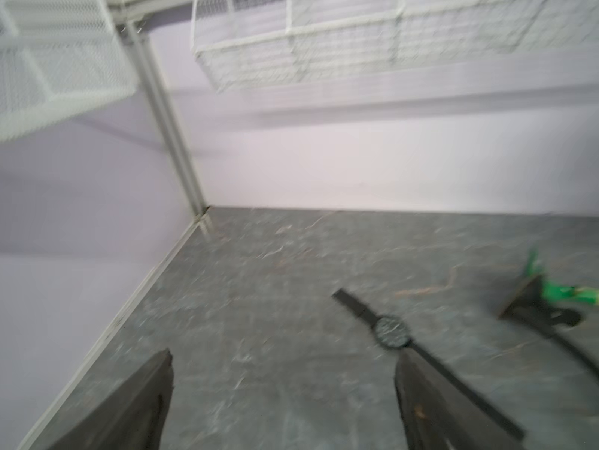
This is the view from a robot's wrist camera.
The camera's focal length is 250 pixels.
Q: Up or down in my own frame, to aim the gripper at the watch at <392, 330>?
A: Down.
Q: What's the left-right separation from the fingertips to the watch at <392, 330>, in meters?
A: 0.146 m right.
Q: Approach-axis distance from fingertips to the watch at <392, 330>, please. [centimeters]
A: About 16.7 cm.
